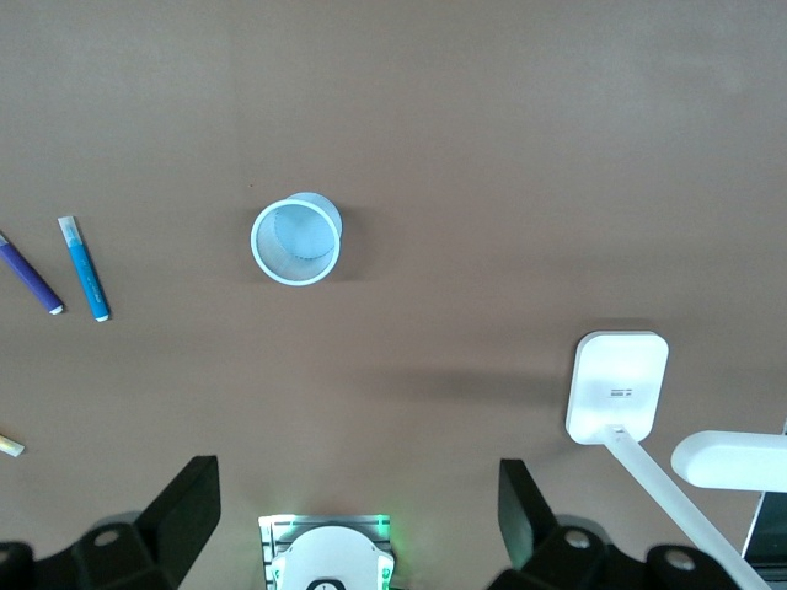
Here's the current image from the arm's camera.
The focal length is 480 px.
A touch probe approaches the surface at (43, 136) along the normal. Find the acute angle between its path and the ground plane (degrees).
90 degrees.

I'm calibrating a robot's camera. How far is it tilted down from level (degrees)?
72 degrees.

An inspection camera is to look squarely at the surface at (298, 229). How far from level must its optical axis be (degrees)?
89 degrees.

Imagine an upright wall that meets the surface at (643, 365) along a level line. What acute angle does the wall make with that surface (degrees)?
88 degrees.

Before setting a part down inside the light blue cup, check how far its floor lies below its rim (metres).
0.091 meters.

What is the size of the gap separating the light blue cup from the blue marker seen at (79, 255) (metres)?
0.228 meters.

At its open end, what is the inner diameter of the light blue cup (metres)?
0.082 meters.

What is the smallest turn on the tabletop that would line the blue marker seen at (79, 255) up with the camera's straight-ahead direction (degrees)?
7 degrees.

